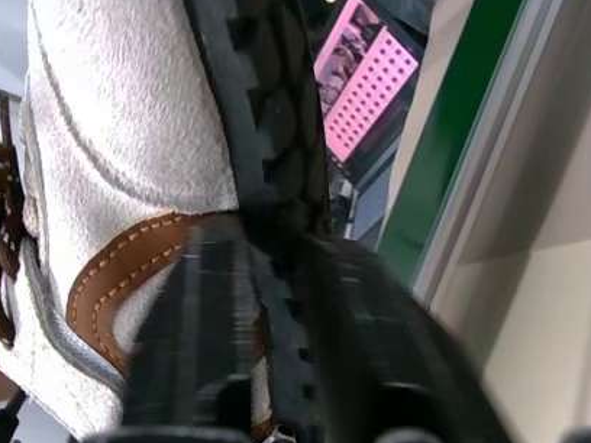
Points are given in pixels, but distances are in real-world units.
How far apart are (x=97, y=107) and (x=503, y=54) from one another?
0.324 meters

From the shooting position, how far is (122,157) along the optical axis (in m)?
0.101

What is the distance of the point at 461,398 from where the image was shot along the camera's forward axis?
0.075m

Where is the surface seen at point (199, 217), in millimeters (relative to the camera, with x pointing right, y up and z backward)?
(-18, 1, -105)

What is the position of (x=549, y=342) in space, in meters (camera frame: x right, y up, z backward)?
(0.142, -0.068, -0.340)

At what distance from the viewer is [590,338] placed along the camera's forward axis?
31.4 cm

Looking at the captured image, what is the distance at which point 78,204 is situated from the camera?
106 millimetres

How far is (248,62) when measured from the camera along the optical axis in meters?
0.095

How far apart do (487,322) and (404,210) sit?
0.303 feet

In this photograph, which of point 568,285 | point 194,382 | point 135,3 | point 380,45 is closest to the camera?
point 194,382

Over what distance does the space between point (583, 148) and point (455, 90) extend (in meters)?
0.089

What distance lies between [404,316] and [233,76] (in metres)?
0.048

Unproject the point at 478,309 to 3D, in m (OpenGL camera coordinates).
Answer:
(0.125, -0.060, -0.409)

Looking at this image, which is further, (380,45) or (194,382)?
(380,45)

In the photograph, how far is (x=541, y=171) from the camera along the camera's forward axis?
402mm

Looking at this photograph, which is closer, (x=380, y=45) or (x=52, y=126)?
(x=52, y=126)

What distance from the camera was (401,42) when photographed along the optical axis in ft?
2.734

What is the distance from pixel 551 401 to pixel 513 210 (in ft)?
0.461

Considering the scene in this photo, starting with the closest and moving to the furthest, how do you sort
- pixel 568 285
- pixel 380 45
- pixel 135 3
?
1. pixel 135 3
2. pixel 568 285
3. pixel 380 45

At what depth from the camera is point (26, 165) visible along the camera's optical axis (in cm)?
11.3

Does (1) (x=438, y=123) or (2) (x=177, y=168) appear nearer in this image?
(2) (x=177, y=168)

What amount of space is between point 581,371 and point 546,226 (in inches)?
3.96

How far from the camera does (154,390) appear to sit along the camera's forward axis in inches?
2.60
